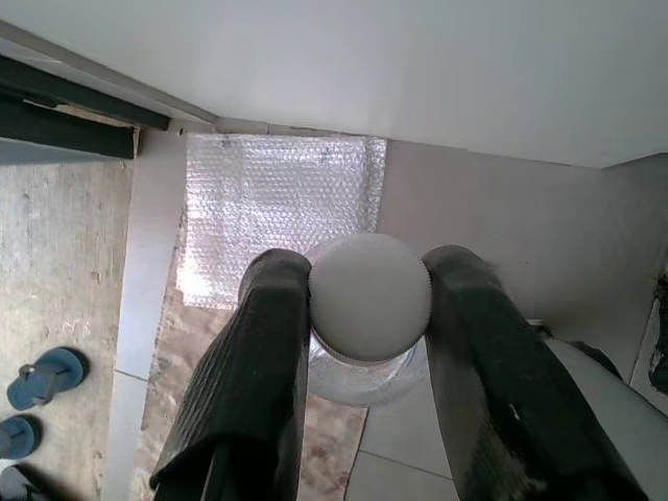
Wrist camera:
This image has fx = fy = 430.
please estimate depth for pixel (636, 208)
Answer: Pixel (636, 208) sits about 22.3 in away.
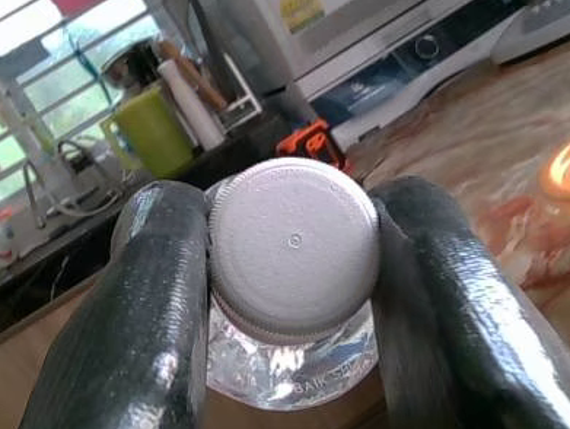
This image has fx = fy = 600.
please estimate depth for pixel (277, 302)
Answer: Pixel (277, 302) sits about 3.6 in away.
